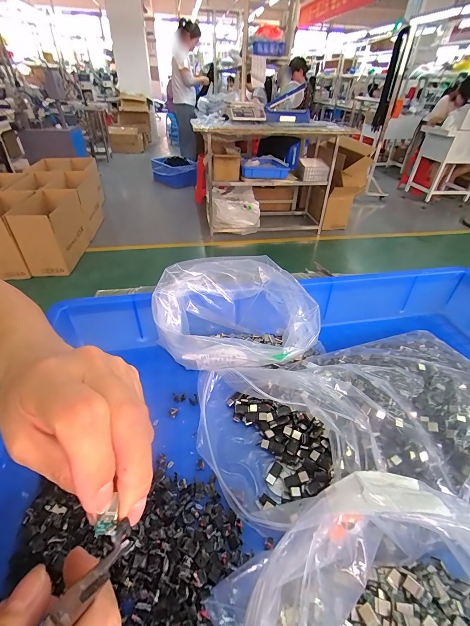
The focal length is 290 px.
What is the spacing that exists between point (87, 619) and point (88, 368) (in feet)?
0.33

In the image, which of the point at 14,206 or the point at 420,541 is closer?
the point at 420,541

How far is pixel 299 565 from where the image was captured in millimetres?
163

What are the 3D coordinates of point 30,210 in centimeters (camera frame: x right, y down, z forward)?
(-152.4, -76.3, 218.0)

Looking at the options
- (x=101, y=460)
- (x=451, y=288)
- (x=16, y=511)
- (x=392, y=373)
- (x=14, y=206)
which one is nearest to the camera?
(x=101, y=460)

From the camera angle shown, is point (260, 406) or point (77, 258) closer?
point (260, 406)

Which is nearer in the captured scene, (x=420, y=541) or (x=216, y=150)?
(x=420, y=541)

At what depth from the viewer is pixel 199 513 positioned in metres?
0.23

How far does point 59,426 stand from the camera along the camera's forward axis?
0.11m

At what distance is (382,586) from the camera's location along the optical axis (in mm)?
193

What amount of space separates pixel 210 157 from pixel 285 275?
8.095ft

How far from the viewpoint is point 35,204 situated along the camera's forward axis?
223.9 cm

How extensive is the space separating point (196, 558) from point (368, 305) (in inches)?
14.06

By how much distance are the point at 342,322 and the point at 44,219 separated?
2034 mm

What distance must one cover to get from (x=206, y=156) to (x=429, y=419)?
8.622 feet

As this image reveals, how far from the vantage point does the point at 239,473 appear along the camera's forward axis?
257 millimetres

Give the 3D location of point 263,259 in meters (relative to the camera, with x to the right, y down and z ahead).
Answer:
(0.031, -0.057, 0.311)

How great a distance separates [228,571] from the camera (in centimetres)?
20.4

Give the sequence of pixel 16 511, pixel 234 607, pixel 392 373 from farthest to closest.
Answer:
pixel 392 373, pixel 16 511, pixel 234 607

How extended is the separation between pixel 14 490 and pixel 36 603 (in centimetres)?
11.5

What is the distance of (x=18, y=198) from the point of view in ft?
7.16

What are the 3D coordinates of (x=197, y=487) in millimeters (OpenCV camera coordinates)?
(-30, 144, 241)

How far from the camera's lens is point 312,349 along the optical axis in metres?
0.36
